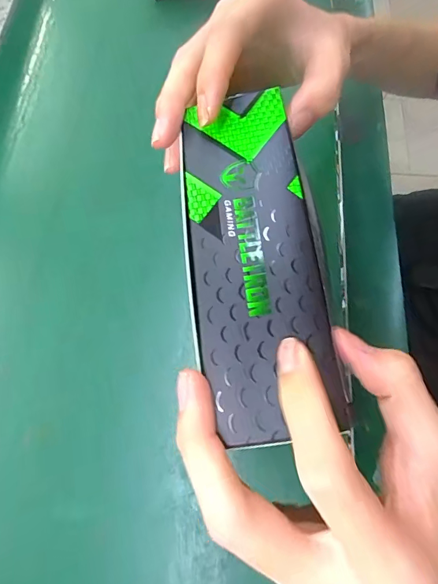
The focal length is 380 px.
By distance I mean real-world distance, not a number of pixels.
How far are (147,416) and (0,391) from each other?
12.5 centimetres

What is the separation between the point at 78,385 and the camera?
13.95 inches

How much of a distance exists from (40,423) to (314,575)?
27.0 cm

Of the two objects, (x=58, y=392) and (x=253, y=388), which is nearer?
(x=253, y=388)

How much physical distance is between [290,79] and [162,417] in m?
0.287

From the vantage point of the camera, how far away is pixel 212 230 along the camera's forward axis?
0.172 m

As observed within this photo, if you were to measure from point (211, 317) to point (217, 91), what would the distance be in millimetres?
102

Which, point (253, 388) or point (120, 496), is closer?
point (253, 388)

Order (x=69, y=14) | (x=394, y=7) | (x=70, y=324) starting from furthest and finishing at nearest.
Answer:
(x=394, y=7)
(x=69, y=14)
(x=70, y=324)

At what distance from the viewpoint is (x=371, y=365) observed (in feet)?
0.535

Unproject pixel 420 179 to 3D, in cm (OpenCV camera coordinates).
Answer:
(64.7, -36.2, 115.4)

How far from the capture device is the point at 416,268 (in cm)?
42.8

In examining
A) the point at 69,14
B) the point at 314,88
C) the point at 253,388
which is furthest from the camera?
the point at 69,14

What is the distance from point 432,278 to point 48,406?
40.0 centimetres

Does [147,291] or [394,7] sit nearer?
[147,291]

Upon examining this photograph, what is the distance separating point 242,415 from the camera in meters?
0.157

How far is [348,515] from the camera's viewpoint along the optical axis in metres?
0.125

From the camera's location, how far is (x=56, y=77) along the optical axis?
1.345 ft

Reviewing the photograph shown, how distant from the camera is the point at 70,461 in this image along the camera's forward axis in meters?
0.341

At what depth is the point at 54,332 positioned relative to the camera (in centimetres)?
36.4

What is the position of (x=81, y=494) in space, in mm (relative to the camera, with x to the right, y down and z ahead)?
(-105, 151, 335)

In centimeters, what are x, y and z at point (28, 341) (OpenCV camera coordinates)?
(-16.8, 3.9, 35.9)

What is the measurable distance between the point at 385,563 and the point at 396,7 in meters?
1.821
